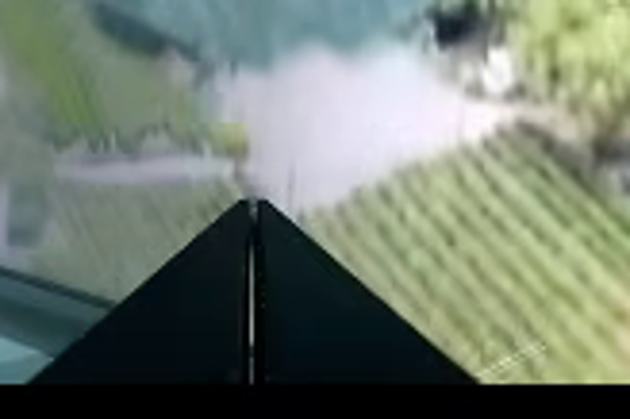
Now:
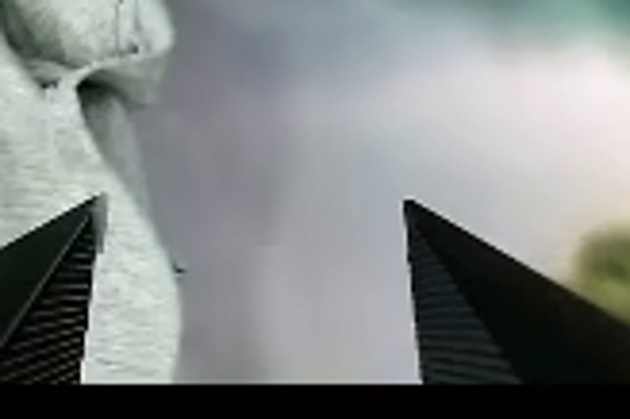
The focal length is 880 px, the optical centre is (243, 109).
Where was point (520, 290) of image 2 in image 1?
on the gripper
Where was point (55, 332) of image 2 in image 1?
on the gripper
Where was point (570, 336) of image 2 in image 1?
on the gripper
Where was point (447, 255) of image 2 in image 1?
on the gripper
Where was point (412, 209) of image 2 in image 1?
on the gripper
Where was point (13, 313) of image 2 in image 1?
on the gripper
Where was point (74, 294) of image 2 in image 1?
on the gripper
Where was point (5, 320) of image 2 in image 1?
on the gripper
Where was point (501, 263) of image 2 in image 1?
on the gripper
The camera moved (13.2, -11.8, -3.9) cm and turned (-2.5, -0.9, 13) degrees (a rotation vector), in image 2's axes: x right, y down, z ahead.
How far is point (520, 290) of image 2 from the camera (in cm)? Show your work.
Same point in image 1: it moves with the camera, so can't triangulate
Estimated depth: about 14.9 cm
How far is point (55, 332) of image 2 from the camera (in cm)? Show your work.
Same point in image 1: it moves with the camera, so can't triangulate
Estimated depth: about 16.7 cm
